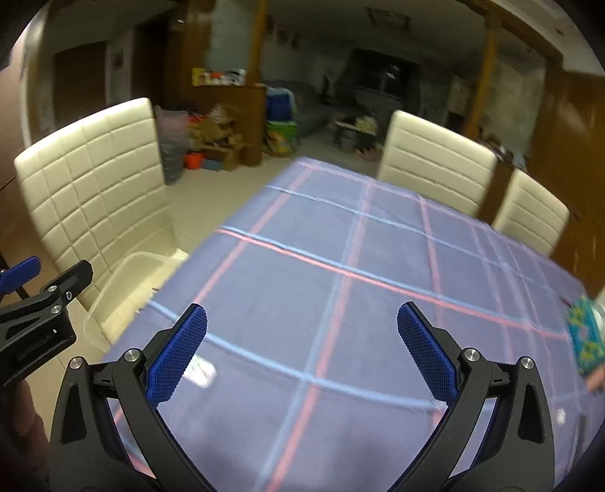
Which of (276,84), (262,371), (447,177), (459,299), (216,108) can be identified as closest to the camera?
(262,371)

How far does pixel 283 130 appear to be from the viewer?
8.000 feet

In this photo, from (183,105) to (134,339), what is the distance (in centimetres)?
265.8

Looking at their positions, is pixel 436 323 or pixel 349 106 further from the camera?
pixel 349 106

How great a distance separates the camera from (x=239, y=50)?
1862 millimetres

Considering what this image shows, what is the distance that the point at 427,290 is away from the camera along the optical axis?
32.1 centimetres

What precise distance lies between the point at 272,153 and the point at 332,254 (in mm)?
2509

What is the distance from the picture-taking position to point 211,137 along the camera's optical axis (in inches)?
79.03

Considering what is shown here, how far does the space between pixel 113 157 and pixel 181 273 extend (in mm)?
382

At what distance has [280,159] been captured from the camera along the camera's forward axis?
2589 millimetres

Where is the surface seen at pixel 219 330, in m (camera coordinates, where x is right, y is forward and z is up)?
(-0.091, 0.233, -0.096)

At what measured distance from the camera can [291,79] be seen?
4000 mm

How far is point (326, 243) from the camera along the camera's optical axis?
37.0 centimetres

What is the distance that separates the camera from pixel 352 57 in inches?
167.61

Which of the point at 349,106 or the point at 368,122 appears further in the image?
the point at 349,106

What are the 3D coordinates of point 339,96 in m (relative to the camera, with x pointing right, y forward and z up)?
(0.937, 4.972, 3.666)

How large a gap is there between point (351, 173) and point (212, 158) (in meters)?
1.991

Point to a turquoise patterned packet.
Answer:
(584, 337)
